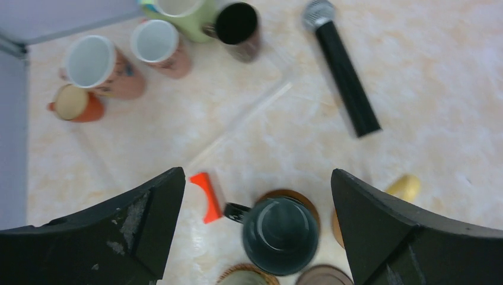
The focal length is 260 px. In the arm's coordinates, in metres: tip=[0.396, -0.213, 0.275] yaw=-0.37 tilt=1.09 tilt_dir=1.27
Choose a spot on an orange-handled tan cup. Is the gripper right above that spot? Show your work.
Orange-handled tan cup: pixel (78, 107)
Spot straight below the gripper: (278, 190)
Gap right in the picture ≈ -0.325 m
Gap up in the picture ≈ 0.132 m
Picture right, in the arm's axes = (cos(yaw), sin(yaw)) = (cos(-0.37), sin(-0.37)) = (0.932, -0.362)
Picture up, in the arm's axes = (-sin(yaw), cos(yaw)) = (0.362, 0.932)
Move = gap right × picture right + gap up × picture up = -0.325 × (0.932, -0.362) + 0.132 × (0.362, 0.932) = (-0.255, 0.241) m
New position = tip + move = (0.396, -0.213) + (-0.255, 0.241) = (0.141, 0.028) m
Distance to move = √((-0.255)² + 0.241²) = 0.351 m
Lined up (within 0.02 m)? 0.351 ≥ 0.02, so no
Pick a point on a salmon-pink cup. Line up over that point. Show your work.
Salmon-pink cup: pixel (158, 44)
Spot straight below the gripper: (278, 190)
Gap right in the picture ≈ -0.180 m
Gap up in the picture ≈ 0.220 m
Picture right, in the arm's axes = (cos(yaw), sin(yaw)) = (cos(-0.37), sin(-0.37)) = (0.932, -0.362)
Picture up, in the arm's axes = (-sin(yaw), cos(yaw)) = (0.362, 0.932)
Move = gap right × picture right + gap up × picture up = -0.180 × (0.932, -0.362) + 0.220 × (0.362, 0.932) = (-0.088, 0.270) m
New position = tip + move = (0.396, -0.213) + (-0.088, 0.270) = (0.308, 0.057) m
Distance to move = √((-0.088)² + 0.270²) = 0.284 m
Lined up already (within 0.02 m)? 0.284 ≥ 0.02, so no
